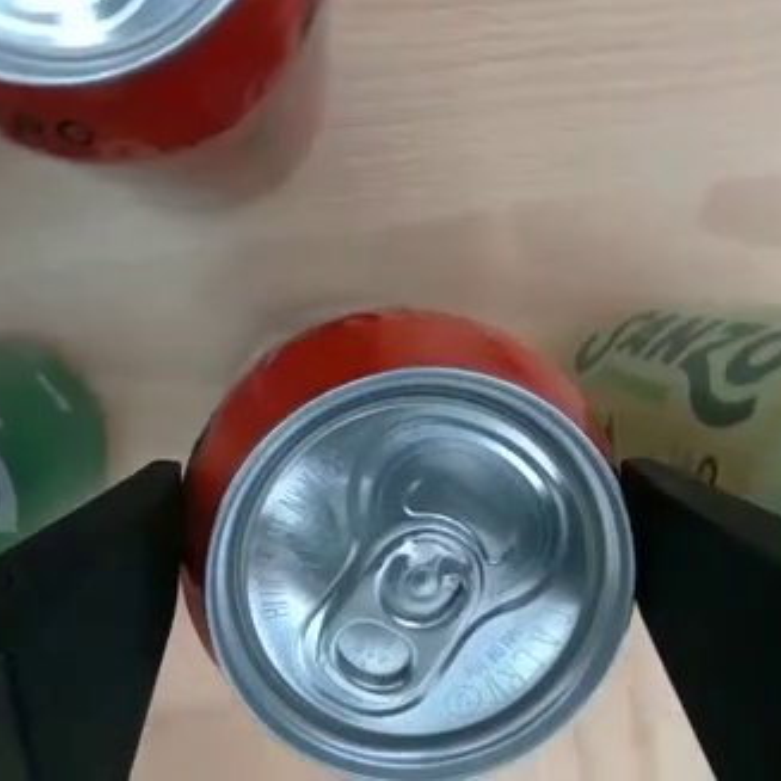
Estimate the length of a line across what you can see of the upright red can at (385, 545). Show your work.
True span ≈ 5.4 cm
Edges: (187, 545), (629, 545)
Span in pixels = 629 - 187 = 442 px
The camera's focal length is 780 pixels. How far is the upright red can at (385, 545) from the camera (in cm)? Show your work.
Depth = focal length · true span / span in pixels = 780 · 5.4 / 442 = 9.5 cm
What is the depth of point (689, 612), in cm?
8.8
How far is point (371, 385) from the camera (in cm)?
9.0
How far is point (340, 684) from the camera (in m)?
0.09
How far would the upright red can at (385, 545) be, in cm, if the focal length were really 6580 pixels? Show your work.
Depth = focal length · true span / span in pixels = 6580 · 5.4 / 442 = 80.4 cm
